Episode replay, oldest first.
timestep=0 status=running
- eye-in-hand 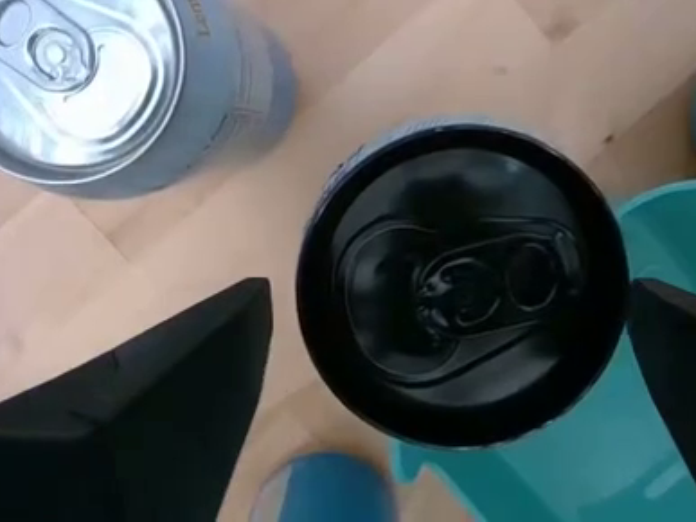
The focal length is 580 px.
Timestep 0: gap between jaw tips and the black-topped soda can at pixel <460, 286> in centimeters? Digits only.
1.4
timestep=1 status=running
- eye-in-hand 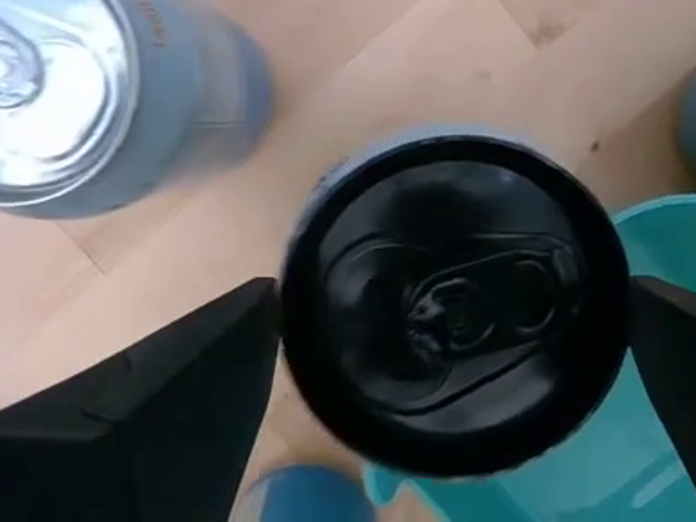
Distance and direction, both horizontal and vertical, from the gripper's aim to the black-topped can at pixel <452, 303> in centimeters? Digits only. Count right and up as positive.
[-0.3, +0.9]
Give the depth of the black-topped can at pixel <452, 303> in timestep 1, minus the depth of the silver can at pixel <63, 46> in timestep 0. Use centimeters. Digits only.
-2.9
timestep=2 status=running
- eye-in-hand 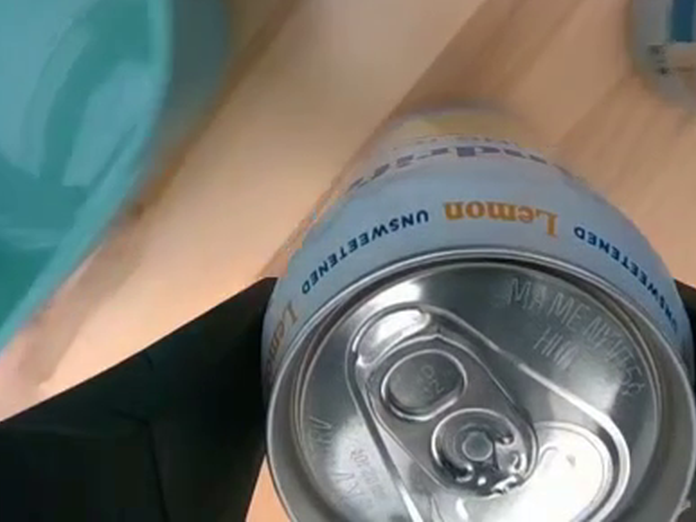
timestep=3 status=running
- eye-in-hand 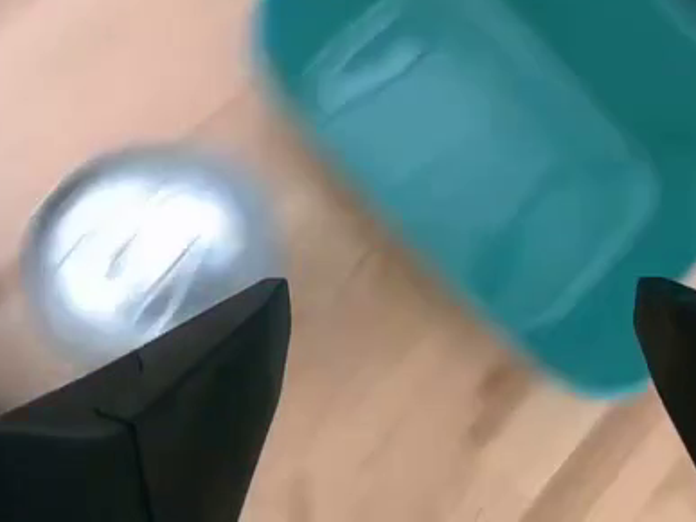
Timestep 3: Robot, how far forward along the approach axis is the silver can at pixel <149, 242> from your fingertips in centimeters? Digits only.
3.5
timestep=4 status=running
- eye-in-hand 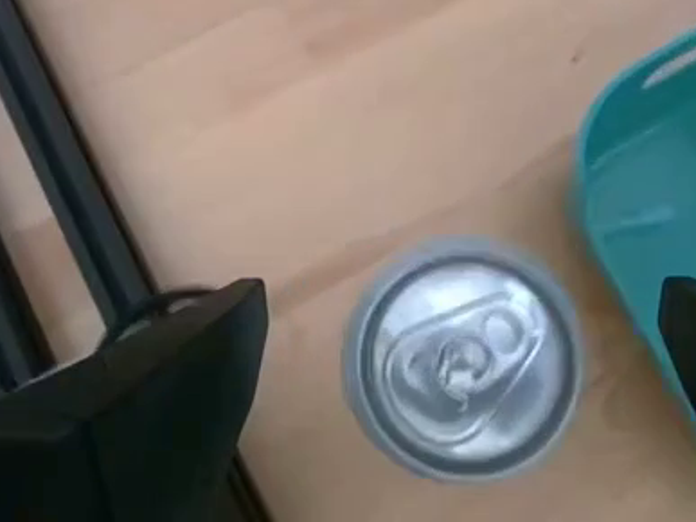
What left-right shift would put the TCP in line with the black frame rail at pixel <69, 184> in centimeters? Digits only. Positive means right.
-16.2
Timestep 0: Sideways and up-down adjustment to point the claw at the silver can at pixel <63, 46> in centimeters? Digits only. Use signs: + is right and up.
[-8.2, +4.5]
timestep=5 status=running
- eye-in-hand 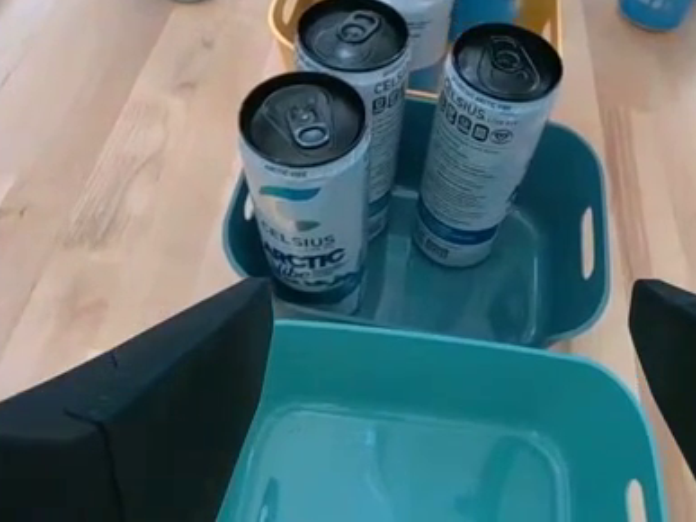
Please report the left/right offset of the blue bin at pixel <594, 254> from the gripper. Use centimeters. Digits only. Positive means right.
+9.3
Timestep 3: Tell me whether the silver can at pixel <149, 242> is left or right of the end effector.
left
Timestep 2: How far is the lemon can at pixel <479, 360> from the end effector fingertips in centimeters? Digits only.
3.5
